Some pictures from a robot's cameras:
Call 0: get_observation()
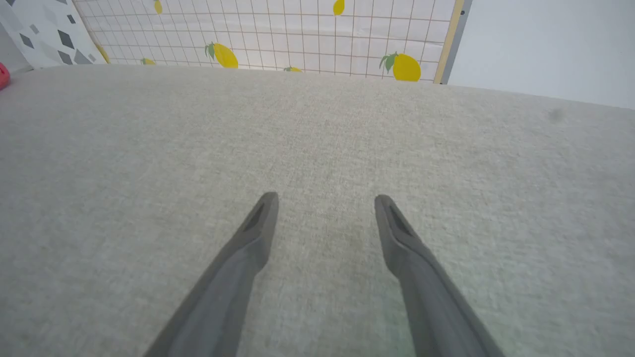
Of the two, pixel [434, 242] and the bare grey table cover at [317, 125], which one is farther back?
bare grey table cover at [317, 125]
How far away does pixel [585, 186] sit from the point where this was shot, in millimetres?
126
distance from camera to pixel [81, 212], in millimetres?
122
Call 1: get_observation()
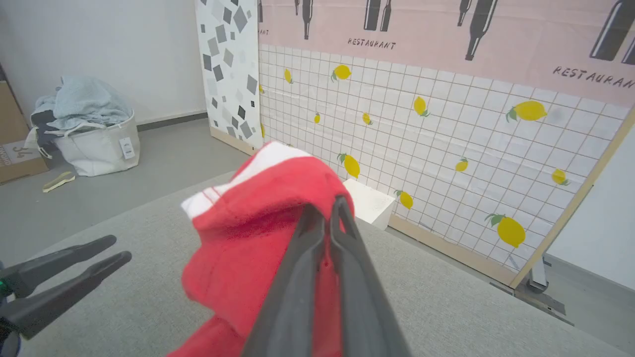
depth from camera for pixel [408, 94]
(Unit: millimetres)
801
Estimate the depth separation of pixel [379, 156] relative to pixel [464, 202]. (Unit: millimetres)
144
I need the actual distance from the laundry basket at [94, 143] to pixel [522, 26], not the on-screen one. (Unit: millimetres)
1681
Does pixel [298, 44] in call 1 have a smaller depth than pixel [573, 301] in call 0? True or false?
False
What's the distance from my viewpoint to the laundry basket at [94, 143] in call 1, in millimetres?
1135
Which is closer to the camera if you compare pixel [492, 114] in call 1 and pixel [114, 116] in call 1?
pixel [492, 114] in call 1
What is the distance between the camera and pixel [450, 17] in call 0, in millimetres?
586
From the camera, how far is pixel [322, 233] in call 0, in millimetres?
109
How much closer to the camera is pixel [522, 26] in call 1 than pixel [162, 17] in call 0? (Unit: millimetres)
206
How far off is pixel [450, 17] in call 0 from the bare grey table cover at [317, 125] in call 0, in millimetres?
632
